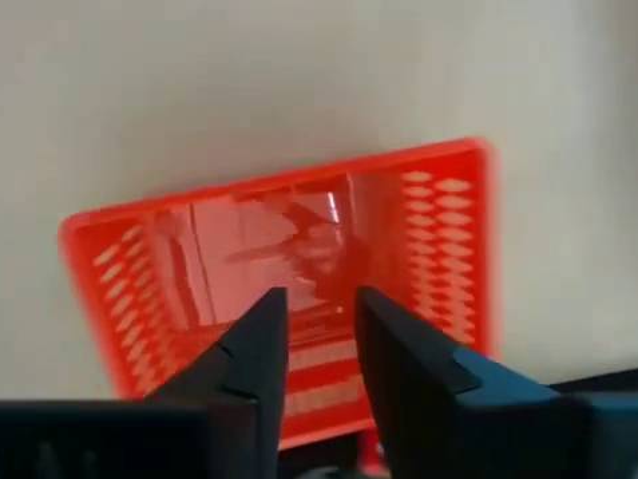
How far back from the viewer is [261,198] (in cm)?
19.8

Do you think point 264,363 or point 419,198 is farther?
point 419,198

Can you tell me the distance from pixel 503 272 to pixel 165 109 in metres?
0.19

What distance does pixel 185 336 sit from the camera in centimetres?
20.9

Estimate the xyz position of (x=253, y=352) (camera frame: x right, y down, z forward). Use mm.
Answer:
(-11, 19, 71)

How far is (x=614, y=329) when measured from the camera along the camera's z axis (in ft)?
0.86

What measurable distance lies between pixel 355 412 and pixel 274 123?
5.22 inches

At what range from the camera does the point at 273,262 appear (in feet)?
0.69

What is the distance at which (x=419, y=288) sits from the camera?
0.22 m

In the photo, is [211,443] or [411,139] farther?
[411,139]

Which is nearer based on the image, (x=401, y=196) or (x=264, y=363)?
(x=264, y=363)

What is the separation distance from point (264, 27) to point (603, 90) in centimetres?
16.3

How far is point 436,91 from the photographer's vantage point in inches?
7.87

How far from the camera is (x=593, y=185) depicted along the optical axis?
0.753ft

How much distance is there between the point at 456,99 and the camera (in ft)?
0.67

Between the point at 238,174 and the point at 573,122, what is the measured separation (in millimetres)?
163

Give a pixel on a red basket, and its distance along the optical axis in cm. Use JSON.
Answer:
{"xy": [400, 226], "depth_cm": 21.5}

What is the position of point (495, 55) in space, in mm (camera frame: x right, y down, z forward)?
(79, -83, 200)
